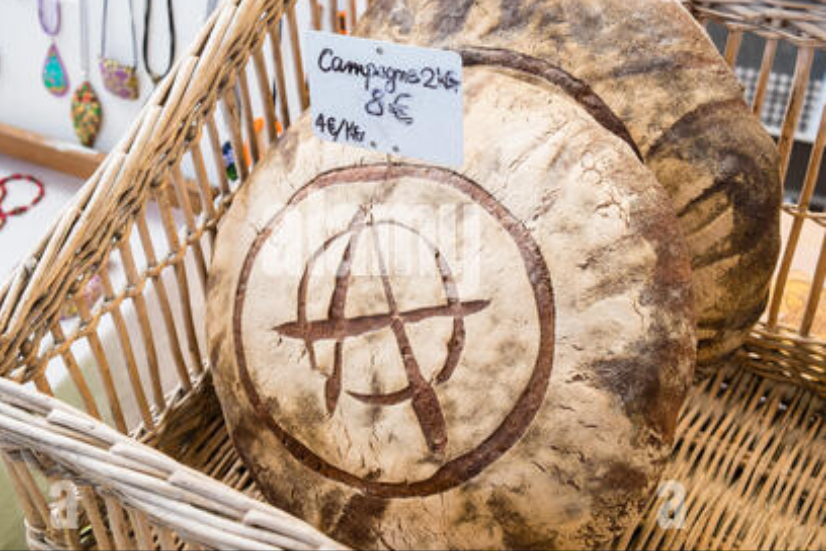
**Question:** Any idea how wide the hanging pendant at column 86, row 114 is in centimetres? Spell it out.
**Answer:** Three centimetres

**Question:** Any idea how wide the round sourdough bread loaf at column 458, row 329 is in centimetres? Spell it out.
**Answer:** Thirty-two centimetres

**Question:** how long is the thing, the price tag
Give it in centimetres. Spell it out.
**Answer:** Eleven centimetres

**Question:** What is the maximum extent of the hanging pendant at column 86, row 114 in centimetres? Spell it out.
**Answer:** Seven centimetres

